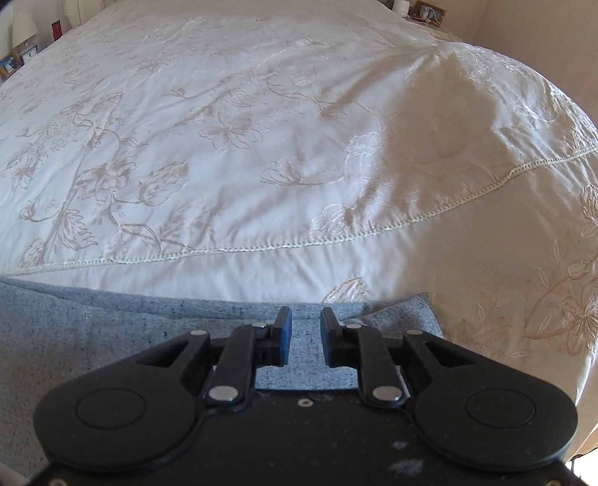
- How far is the spot at pixel (x=299, y=231) from the pants near (x=93, y=336) in centimeters? Leave out the unit.
= 17.8
- Give the range difference of the bedspread near (x=262, y=131) relative to the spot at pixel (x=299, y=231). (in centimeters) Leave out the unit.
= 6.7
- What's farther from the viewpoint: the spot at pixel (x=397, y=211) or the pants near (x=93, y=336)?
= spot at pixel (x=397, y=211)
